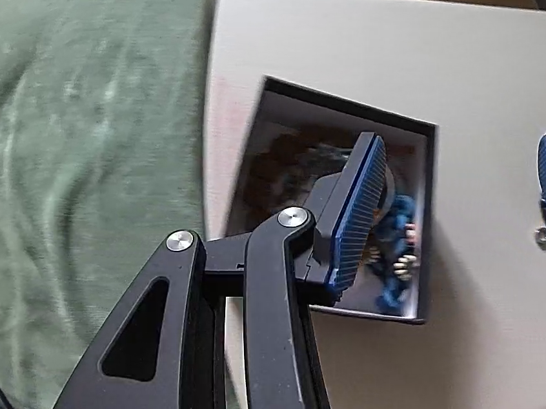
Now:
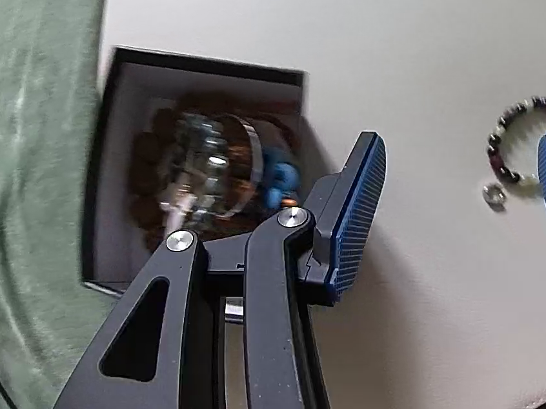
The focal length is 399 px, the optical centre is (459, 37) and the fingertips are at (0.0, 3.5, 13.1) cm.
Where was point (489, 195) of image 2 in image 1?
[539, 236]
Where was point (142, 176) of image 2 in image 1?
[258, 191]
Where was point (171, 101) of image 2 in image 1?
[292, 129]
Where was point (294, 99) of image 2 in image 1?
[410, 144]
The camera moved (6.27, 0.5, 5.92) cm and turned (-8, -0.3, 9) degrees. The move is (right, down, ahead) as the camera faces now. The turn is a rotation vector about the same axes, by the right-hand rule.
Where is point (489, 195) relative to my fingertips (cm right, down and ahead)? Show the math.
Same point in image 1: (539, 236)
Lens distortion: too large to triangulate
Depth: about 22.7 cm
Right of the camera: about 1.9 cm
Down from the camera: about 9.5 cm
From the fingertips = (right, down, depth) - fingertips = (1.9, 9.5, 22.7) - (0.0, 3.5, 13.1) = (1.9, 6.0, 9.6) cm
Between the fingers? no
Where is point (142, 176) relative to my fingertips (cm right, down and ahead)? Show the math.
Same point in image 1: (258, 191)
Lens distortion: too large to triangulate
Depth: about 14.8 cm
Right of the camera: about -16.3 cm
Down from the camera: about 7.2 cm
From the fingertips = (right, down, depth) - fingertips = (-16.3, 7.2, 14.8) - (0.0, 3.5, 13.1) = (-16.3, 3.7, 1.7) cm
Between the fingers? no
